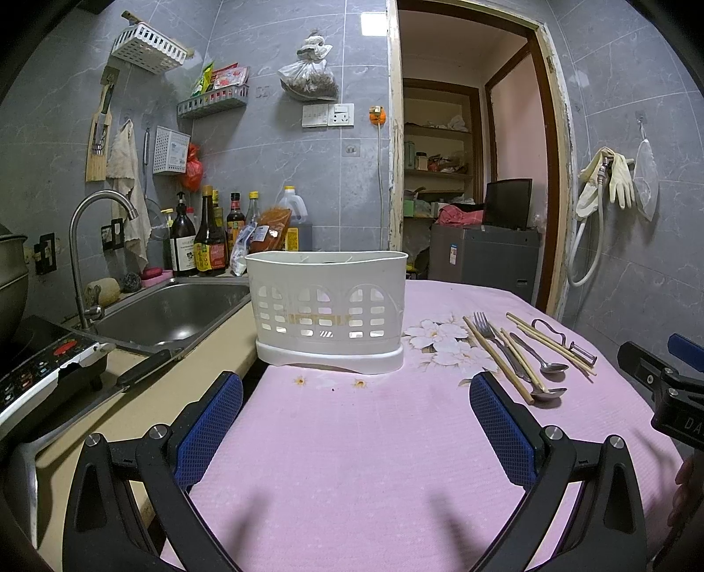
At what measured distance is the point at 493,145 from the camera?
164.5 cm

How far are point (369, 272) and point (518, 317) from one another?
350 millimetres

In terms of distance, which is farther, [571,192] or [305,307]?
[571,192]

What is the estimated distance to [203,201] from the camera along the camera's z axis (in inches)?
26.34

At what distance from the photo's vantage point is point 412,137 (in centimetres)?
193.2

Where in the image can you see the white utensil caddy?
(328, 308)

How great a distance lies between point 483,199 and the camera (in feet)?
6.178

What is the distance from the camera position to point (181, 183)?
75.6cm

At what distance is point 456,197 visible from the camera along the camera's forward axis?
6.483ft

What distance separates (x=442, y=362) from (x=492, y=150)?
2.062 m

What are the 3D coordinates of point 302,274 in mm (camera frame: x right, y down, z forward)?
(-52, -23, 272)

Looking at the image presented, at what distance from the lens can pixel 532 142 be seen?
3.690ft

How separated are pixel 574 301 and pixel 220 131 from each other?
1.557m

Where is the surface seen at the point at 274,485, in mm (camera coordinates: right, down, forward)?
(-55, 132, 150)

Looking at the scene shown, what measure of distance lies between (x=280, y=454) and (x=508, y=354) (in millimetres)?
315

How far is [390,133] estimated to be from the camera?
0.767 meters

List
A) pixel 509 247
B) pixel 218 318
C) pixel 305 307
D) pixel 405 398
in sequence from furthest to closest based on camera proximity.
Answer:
pixel 509 247 > pixel 218 318 > pixel 305 307 > pixel 405 398

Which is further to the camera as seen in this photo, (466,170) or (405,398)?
(466,170)
